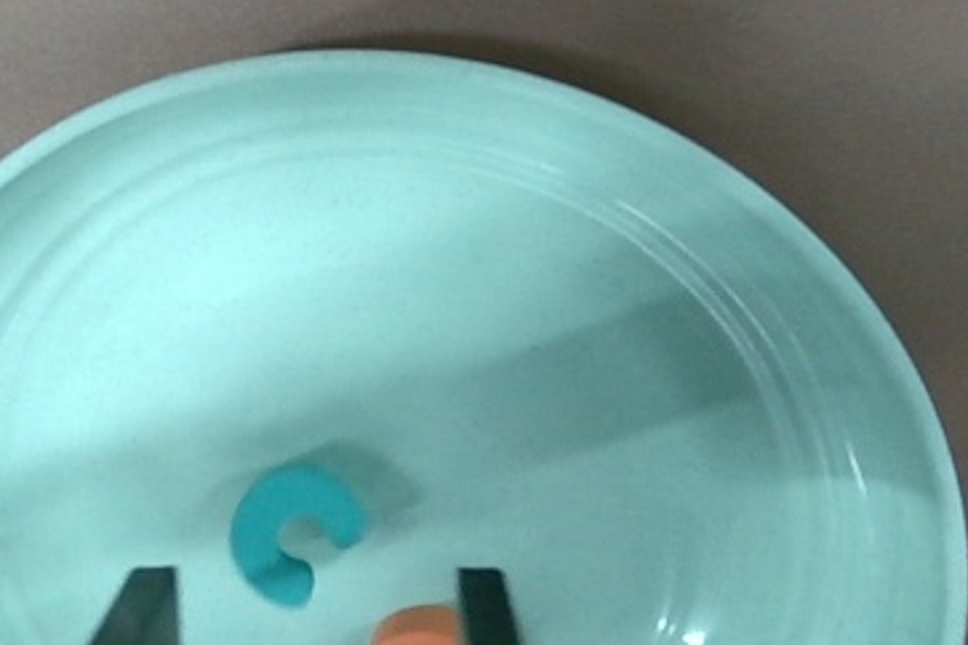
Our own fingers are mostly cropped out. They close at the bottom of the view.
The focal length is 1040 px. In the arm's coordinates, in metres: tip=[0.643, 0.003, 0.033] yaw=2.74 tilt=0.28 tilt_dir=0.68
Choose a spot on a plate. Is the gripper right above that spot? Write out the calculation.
Plate: at (444, 281)
Going straight down, the gripper lands at: (342, 519)
Error right in the image ≈ 0.019 m
Error up in the image ≈ 0.046 m
Image right, in the arm's axes = (cos(yaw), sin(yaw)) = (cos(2.74), sin(2.74)) = (-0.920, 0.391)
Image up, in the arm's axes = (-sin(yaw), cos(yaw)) = (-0.391, -0.920)
Move = error right · image right + error up · image up = 0.019 · (-0.920, 0.391) + 0.046 · (-0.391, -0.920) = (-0.035, -0.035) m
Goal = tip + move = (0.643, 0.003) + (-0.035, -0.035) = (0.608, -0.032) m
Distance to move = √((-0.035)² + (-0.035)²) = 0.049 m
Lined up (within 0.02 m)? 0.049 ≥ 0.02, so no
